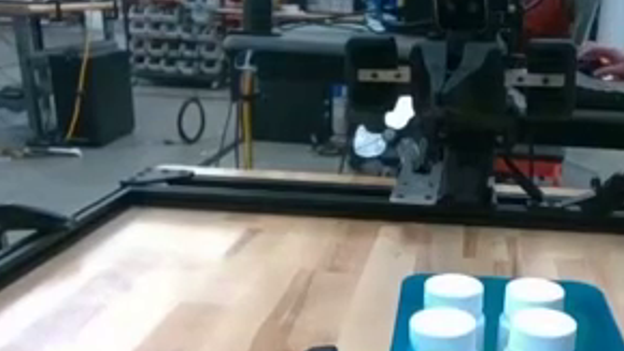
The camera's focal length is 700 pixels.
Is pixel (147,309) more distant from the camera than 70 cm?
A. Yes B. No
B. No
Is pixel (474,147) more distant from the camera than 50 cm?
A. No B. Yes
B. Yes
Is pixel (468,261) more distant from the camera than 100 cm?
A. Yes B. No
B. No
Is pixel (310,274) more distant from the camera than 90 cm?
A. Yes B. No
B. No
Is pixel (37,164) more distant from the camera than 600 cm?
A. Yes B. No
B. No
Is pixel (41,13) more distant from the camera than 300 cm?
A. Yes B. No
A. Yes
